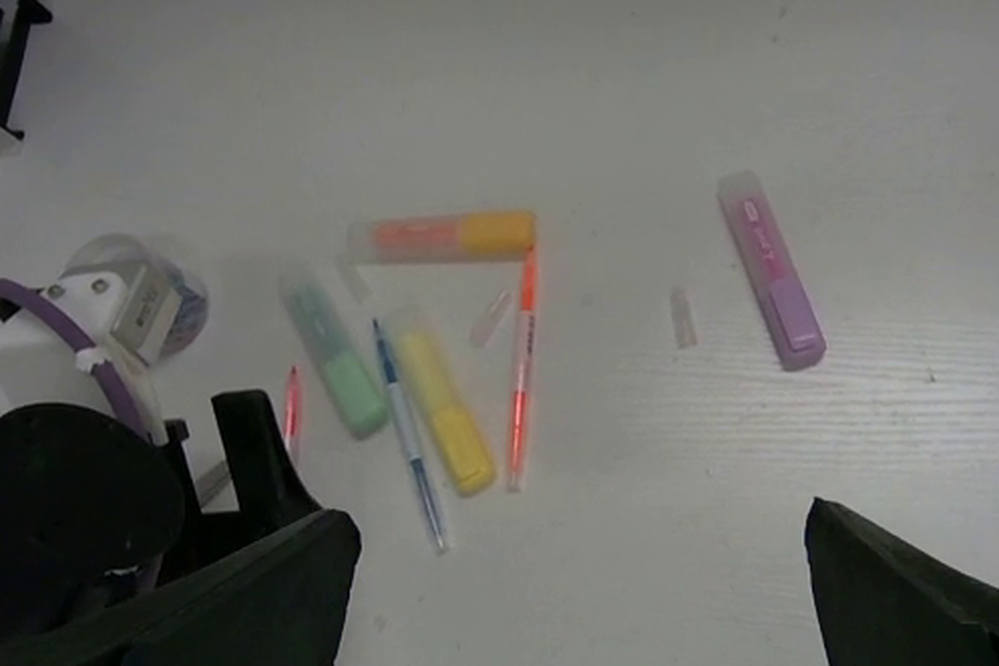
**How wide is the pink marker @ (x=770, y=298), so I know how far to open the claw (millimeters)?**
26 mm

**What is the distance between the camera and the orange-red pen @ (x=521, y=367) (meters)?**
0.451 m

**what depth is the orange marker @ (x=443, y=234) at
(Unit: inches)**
18.5 in

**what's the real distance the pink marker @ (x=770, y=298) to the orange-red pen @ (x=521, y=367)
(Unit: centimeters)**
14.3 cm

